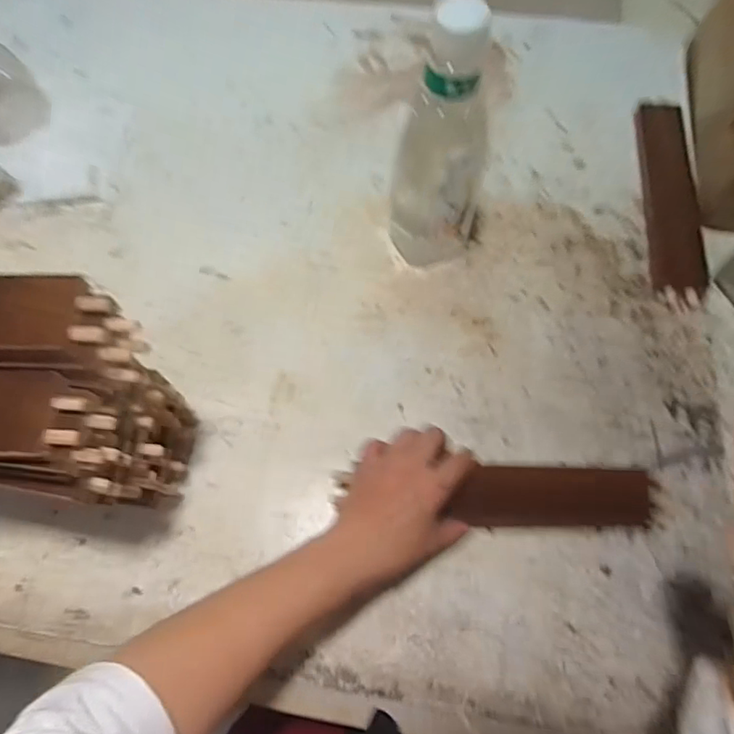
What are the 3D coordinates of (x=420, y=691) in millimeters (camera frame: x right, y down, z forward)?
(42, 259, 404)

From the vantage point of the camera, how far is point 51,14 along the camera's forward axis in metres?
0.728

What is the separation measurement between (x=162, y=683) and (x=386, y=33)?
30.05 inches

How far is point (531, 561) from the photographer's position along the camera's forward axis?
0.439 meters

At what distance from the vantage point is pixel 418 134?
0.437 metres

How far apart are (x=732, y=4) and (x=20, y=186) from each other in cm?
85.1

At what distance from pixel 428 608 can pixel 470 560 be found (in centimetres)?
5.4

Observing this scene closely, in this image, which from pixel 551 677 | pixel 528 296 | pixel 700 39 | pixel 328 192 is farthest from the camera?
pixel 700 39

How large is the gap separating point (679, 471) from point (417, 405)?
0.245 meters

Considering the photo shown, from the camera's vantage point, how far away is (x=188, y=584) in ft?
1.415

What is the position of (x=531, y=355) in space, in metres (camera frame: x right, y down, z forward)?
(0.165, -0.012, 0.529)

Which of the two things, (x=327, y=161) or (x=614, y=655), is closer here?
(x=614, y=655)

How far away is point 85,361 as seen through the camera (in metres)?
0.305

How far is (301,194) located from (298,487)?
0.348 meters

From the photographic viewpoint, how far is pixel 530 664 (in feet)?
1.355

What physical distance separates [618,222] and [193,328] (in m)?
0.478

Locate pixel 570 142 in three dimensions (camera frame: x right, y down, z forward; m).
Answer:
(0.247, -0.273, 0.654)

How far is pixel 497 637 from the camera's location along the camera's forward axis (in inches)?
16.55

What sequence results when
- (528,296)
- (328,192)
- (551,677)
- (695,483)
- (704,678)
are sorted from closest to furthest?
(704,678), (551,677), (695,483), (528,296), (328,192)

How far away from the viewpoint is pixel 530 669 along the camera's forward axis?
41.1 centimetres

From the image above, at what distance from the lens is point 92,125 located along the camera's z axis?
2.130 ft

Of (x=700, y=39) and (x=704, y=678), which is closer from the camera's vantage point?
(x=704, y=678)
